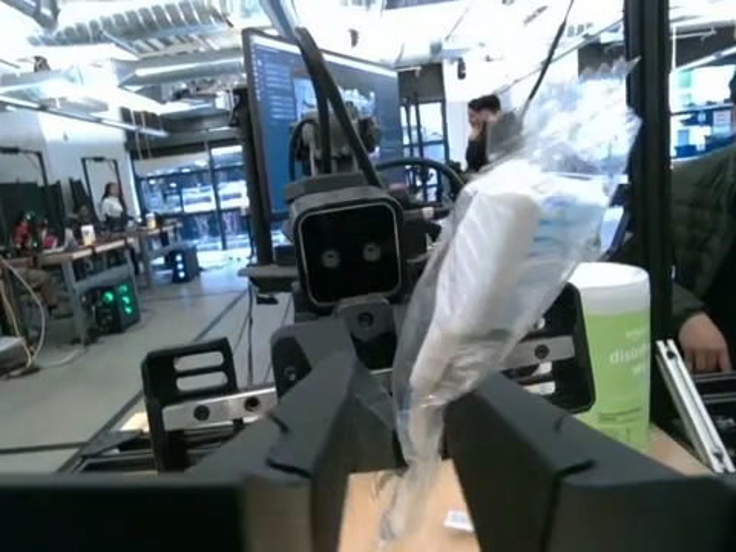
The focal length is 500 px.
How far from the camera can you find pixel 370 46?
475.9cm

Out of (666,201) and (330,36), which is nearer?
(666,201)

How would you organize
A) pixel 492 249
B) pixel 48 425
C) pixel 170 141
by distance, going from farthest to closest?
1. pixel 170 141
2. pixel 48 425
3. pixel 492 249

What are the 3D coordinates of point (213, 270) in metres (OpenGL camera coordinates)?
(-1.743, 0.062, -5.532)

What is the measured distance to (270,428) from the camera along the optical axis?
7.0 centimetres

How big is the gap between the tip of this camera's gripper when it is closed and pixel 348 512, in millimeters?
458

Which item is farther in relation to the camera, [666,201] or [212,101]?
[212,101]

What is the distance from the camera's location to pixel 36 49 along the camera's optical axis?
438.2cm

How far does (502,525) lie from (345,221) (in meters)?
0.161

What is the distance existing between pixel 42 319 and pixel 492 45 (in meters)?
4.833

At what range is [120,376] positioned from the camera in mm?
3386

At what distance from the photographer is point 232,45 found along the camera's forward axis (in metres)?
5.112

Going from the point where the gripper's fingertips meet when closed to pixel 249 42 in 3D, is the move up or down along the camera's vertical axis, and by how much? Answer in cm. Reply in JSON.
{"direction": "up", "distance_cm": 52.0}

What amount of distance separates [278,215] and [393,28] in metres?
4.242

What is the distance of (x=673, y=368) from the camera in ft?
1.910

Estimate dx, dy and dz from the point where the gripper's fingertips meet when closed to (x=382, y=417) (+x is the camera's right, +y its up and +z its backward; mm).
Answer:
(-2, -18, -24)

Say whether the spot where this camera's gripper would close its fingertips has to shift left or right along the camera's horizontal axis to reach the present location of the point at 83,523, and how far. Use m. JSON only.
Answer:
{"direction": "left", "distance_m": 0.026}

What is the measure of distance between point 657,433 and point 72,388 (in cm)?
360.3

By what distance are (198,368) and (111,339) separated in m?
4.579

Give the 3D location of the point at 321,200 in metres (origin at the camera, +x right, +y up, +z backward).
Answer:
(-0.022, 0.034, -0.225)

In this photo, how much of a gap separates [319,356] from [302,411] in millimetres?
102

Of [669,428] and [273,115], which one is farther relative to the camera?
[273,115]

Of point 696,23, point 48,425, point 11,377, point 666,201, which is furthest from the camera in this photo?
point 696,23

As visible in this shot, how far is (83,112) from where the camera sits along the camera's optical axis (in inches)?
197.12

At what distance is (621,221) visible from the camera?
0.605m

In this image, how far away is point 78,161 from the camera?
16.500ft

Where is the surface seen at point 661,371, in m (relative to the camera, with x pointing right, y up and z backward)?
(0.344, -0.112, -0.593)
